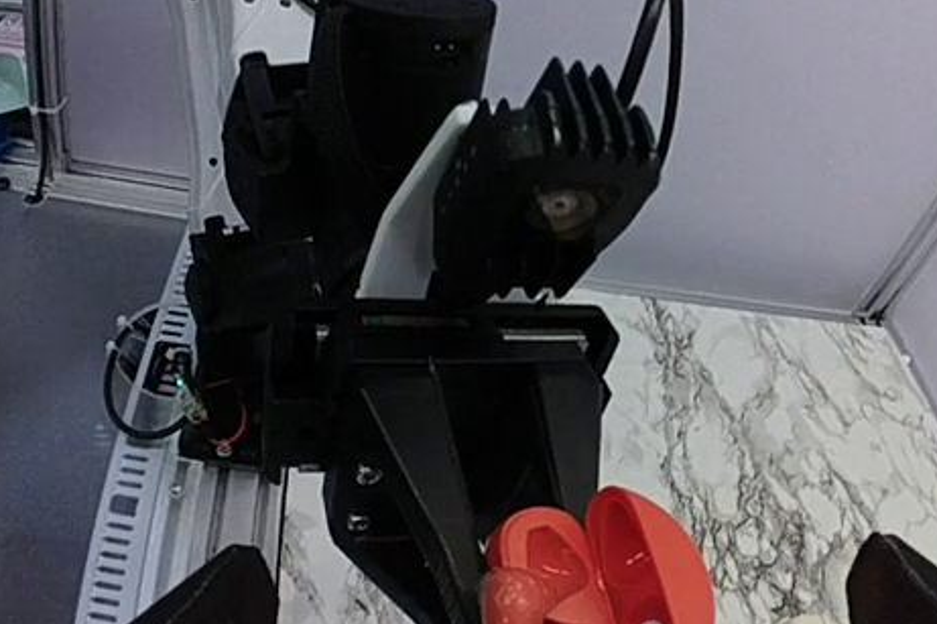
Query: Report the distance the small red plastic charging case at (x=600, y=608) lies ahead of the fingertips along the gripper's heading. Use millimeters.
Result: Looks like 23 millimeters.
